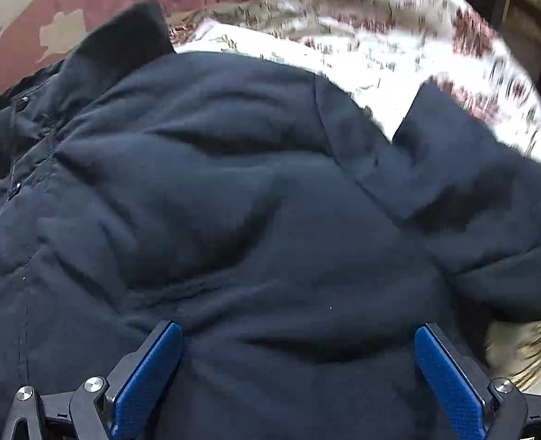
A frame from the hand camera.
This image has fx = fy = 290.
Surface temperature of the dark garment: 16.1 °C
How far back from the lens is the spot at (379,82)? 398 millimetres.
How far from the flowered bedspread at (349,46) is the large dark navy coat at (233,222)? 536 millimetres.
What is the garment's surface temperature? 16.1 °C
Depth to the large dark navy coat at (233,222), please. 132 millimetres.
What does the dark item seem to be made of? It seems to be made of soft woven fabric.
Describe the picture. A dark navy garment, apparently a jacket or coat, lies spread over a floral fabric, with two blue-padded gripper fingers at the bottom of the view.
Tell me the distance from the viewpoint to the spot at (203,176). 145 millimetres.
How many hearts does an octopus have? Three hearts
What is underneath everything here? It is a pale fabric with a reddish floral pattern, like a bedspread.
